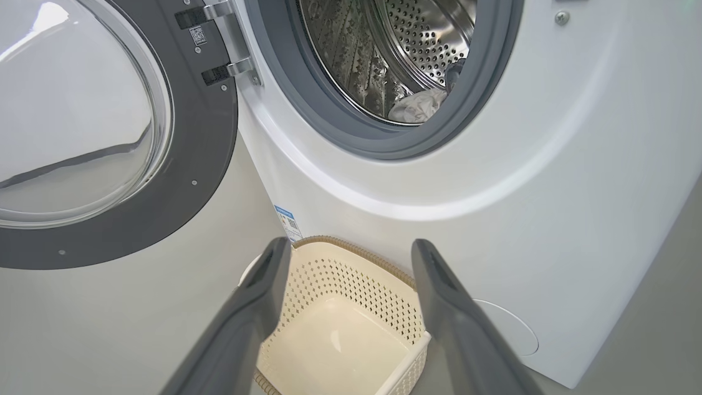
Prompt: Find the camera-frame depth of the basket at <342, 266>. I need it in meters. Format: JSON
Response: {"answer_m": 0.529}

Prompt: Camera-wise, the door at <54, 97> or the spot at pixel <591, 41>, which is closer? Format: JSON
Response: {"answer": "spot at pixel <591, 41>"}

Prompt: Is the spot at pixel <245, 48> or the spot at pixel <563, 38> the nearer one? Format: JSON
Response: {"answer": "spot at pixel <563, 38>"}

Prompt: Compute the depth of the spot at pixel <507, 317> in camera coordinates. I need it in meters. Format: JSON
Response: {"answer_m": 0.367}

